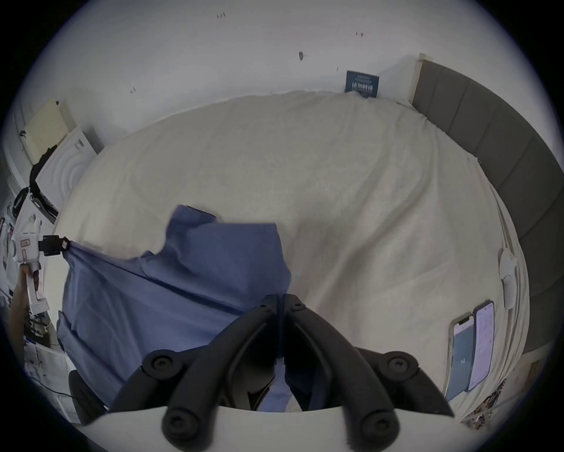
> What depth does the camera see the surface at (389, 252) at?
Relative to the camera, the surface at (389, 252) sits at a depth of 18.6 cm.
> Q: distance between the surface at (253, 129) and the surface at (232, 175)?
In the real scene, the surface at (253, 129) and the surface at (232, 175) are separated by 17.3 cm, point to point.
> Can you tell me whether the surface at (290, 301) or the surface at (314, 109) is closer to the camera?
Weighing the surface at (290, 301) against the surface at (314, 109) for camera distance, the nearer is the surface at (290, 301).
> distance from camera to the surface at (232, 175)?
Looking through the camera, the surface at (232, 175) is about 28.2 cm away.
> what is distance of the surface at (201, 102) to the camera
The depth of the surface at (201, 102) is 67.7 cm.
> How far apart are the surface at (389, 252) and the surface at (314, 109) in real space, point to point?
The vector from the surface at (389, 252) to the surface at (314, 109) has a length of 45.8 cm.
